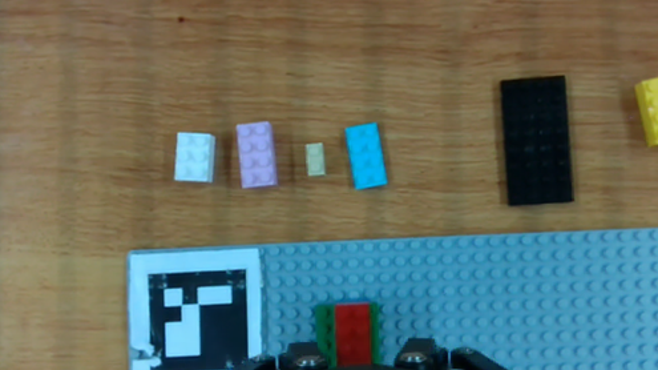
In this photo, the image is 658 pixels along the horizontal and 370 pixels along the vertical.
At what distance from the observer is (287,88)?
12.43 inches

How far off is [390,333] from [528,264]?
0.078 metres

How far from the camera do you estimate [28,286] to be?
1.056 ft

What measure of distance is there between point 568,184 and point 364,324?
4.85 inches

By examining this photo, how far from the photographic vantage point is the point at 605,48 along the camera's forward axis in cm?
30.2

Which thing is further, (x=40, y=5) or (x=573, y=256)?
(x=40, y=5)

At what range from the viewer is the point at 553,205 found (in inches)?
11.77

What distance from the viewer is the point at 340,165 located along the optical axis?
31.1 centimetres

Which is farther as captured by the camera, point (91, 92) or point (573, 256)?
point (91, 92)

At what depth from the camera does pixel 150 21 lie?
0.324 metres

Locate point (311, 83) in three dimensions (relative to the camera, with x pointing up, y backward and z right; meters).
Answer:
(0.053, -0.315, -0.009)

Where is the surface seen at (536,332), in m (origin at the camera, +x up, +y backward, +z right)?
(-0.074, -0.295, 0.104)

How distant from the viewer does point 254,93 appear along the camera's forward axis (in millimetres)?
317

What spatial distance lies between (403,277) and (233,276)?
87 mm

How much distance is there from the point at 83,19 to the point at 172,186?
0.331ft

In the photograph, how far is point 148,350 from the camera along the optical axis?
0.311m

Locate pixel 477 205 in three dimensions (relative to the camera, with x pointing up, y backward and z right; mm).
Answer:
(-11, -303, 76)

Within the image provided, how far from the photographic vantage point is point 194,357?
309 millimetres

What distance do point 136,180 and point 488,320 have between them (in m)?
0.195

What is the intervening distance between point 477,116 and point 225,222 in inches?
5.57

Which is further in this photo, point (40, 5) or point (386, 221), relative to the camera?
point (40, 5)
